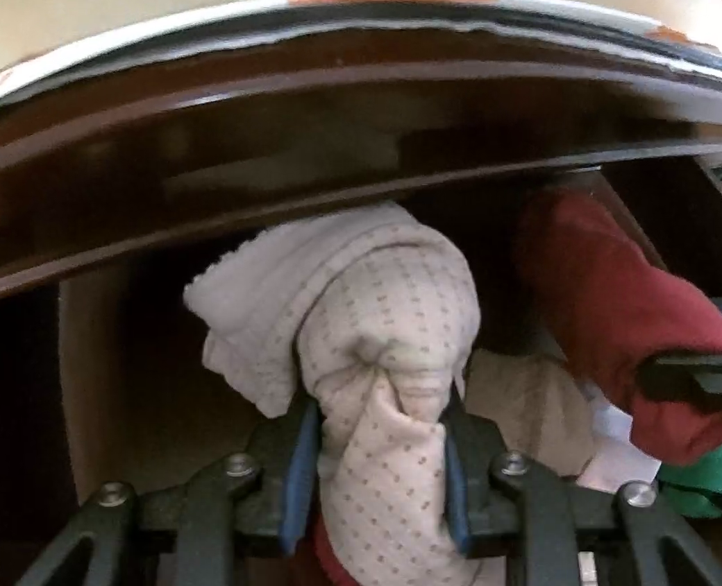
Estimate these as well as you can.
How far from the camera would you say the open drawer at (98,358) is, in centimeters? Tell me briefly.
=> The depth of the open drawer at (98,358) is 17.0 centimeters.
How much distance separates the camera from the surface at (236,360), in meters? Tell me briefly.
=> The distance between the lens and the surface at (236,360) is 0.114 meters.
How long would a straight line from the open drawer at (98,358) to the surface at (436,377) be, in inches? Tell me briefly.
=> distance from the open drawer at (98,358) to the surface at (436,377) is roughly 6.4 inches
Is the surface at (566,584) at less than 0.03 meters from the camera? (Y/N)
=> N
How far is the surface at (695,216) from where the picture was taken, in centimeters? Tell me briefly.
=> The estimated depth of the surface at (695,216) from the camera is 20.8 centimeters.
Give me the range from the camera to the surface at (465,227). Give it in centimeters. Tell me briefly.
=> The surface at (465,227) is at a depth of 22.8 centimeters.
